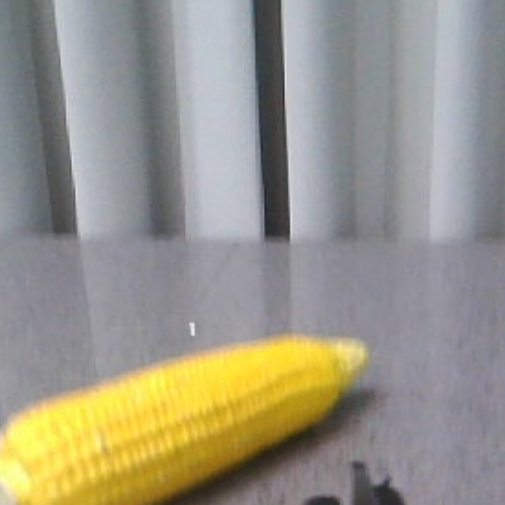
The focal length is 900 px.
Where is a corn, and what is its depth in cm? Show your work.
Location: (171, 432)
Opposite edges: (155, 365), (205, 482)
Size in pixels = √((205 - 155)² + (482 - 365)²) = 127 px
Actual size ≈ 5.1 cm
Depth = focal length × actual size / size in pixels = 900 × 5.1 / 127 = 36.1 cm
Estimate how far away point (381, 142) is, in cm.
71.1
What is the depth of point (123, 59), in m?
0.71
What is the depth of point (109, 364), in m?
0.49
